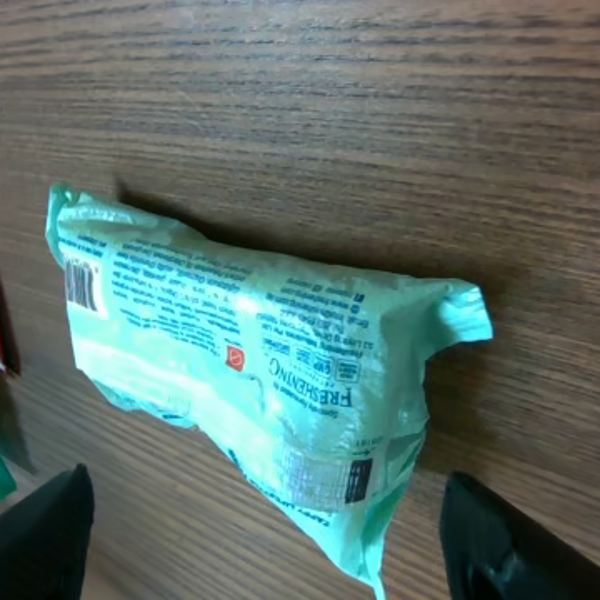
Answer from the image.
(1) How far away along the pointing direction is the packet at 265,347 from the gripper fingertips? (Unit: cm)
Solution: 2.4 centimetres
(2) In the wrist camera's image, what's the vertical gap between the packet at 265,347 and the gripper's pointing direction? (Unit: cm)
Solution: up 1.7 centimetres
